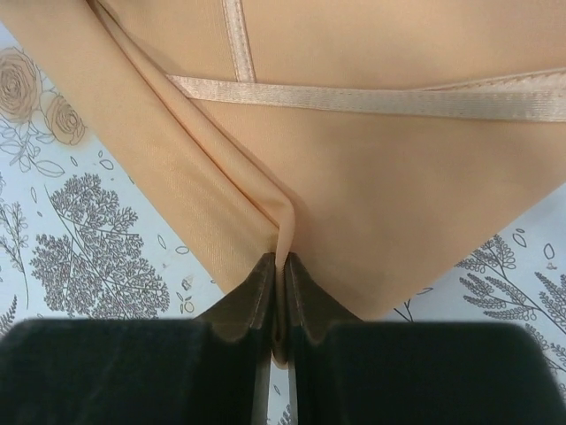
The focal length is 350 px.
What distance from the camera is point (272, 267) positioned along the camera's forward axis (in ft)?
0.416

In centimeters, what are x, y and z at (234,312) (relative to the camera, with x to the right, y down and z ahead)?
(-1.2, 2.3, 8.4)

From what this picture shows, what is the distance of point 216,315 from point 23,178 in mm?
182

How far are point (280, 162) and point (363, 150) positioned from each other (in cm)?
3.4

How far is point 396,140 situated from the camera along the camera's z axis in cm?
13.2

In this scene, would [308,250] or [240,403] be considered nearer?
[240,403]

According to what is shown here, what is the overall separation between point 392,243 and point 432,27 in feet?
0.264

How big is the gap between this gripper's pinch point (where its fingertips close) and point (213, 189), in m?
0.043

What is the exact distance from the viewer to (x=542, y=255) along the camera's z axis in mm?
125

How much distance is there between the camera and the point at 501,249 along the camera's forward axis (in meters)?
0.129

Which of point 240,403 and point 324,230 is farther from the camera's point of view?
point 324,230

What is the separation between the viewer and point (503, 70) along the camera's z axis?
118mm

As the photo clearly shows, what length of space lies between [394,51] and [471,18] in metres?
0.026

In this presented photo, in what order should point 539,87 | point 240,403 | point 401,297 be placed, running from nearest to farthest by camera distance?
point 240,403, point 539,87, point 401,297

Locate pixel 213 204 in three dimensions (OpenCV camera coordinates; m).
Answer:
(-0.031, -0.005, 0.154)

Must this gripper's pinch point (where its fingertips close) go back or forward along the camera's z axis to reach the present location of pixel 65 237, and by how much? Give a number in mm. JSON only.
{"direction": "forward", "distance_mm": 45}

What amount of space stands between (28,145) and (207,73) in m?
0.119

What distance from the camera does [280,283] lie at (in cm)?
13.0

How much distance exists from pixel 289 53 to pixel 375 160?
0.055 m

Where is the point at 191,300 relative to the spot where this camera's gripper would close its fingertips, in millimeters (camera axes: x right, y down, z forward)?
(-45, 23, 26)

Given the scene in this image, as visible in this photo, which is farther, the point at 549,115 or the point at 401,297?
the point at 401,297

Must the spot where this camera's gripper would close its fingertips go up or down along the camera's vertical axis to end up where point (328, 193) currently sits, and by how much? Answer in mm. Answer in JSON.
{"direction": "up", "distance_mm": 28}

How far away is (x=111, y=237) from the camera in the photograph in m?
0.184

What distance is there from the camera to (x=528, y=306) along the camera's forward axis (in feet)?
0.424

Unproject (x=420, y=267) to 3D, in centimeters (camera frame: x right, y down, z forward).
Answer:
(5.4, 2.0, 13.7)

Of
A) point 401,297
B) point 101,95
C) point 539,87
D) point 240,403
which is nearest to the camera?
point 240,403

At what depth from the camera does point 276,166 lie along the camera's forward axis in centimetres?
14.7
